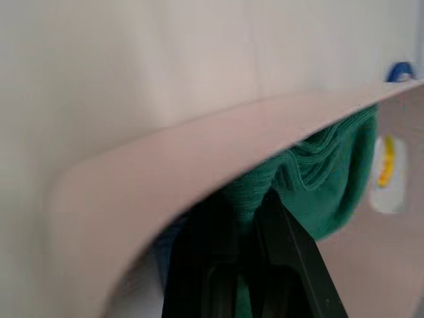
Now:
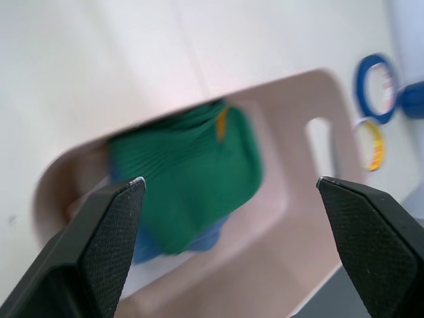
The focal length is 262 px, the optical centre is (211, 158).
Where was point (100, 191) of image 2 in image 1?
on the gripper
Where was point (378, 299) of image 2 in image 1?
on the gripper
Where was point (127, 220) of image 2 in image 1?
on the gripper
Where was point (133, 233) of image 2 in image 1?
on the gripper
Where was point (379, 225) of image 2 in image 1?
on the gripper
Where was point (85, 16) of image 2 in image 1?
out of view
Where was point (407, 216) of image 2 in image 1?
on the gripper
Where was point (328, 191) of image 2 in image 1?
on the gripper
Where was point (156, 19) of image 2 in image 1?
out of view
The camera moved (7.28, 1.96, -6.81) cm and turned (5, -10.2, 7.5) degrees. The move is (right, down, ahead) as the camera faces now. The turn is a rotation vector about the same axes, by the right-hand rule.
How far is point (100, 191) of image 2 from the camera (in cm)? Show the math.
In image 1: it moves with the camera, so can't triangulate
Estimated depth ≈ 7.8 cm
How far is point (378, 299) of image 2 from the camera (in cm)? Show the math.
In image 1: it moves with the camera, so can't triangulate
Estimated depth ≈ 7.0 cm
